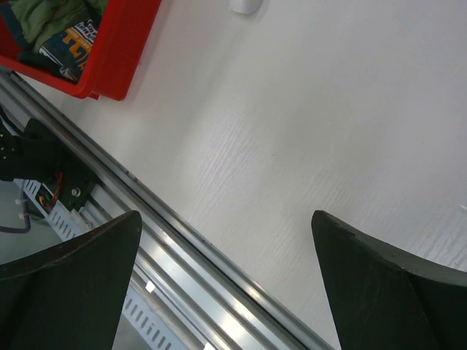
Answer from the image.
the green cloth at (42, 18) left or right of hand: Left.
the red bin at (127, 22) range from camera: 14.3 inches.
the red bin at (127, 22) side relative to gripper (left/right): Left.
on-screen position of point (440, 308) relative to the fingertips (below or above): Below.
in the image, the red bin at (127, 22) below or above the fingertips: Above.
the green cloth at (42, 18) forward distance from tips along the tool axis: 13.6 inches.
